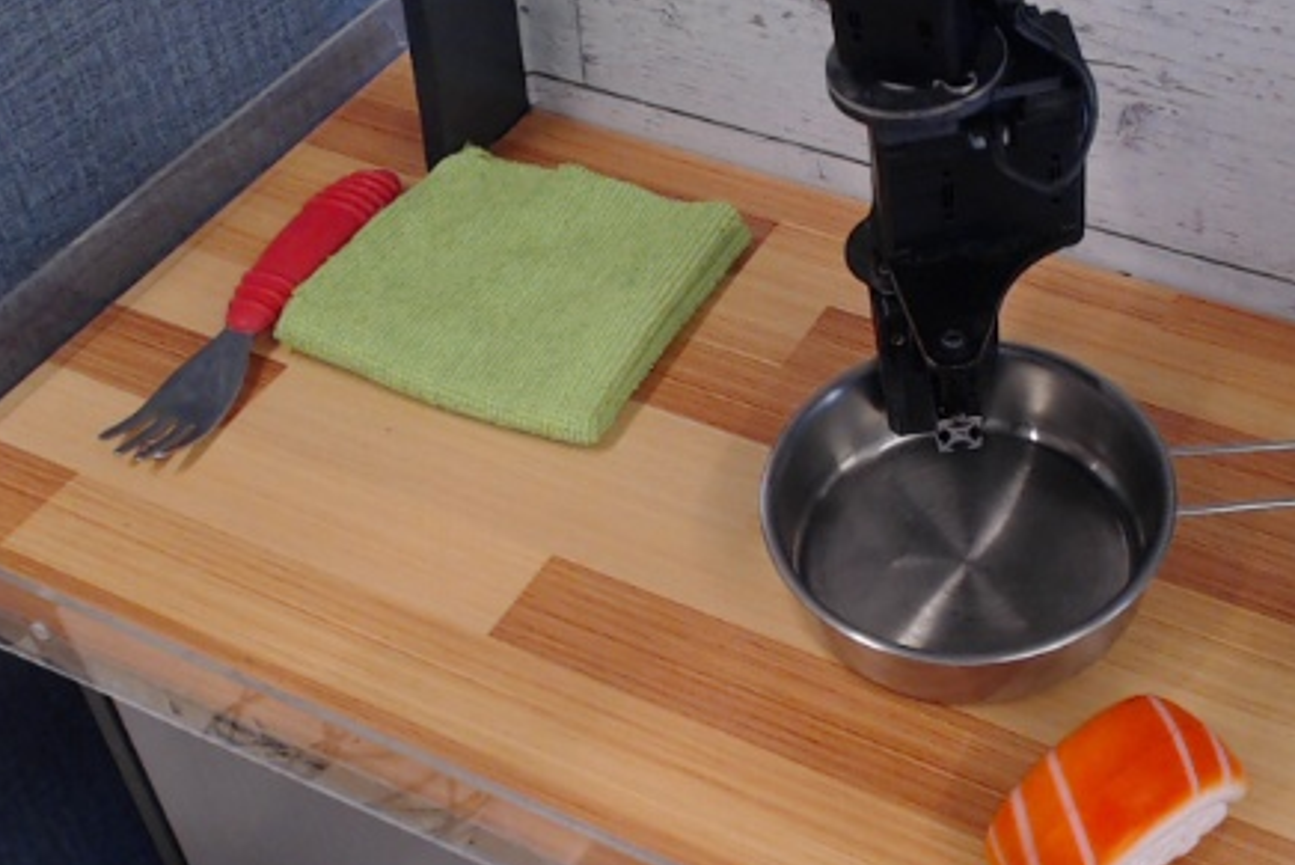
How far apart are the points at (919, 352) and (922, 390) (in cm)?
2.4
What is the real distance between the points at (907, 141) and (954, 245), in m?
0.03
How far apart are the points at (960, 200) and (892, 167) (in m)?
0.02
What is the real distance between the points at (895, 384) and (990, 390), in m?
0.03
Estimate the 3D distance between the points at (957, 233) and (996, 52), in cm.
4.4
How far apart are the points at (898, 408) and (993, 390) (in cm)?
2.4
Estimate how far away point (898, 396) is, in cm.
45.1
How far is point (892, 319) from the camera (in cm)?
43.0
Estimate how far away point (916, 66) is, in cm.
38.7
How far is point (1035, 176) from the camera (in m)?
0.41
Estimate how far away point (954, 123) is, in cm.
39.6
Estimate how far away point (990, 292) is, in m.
0.41
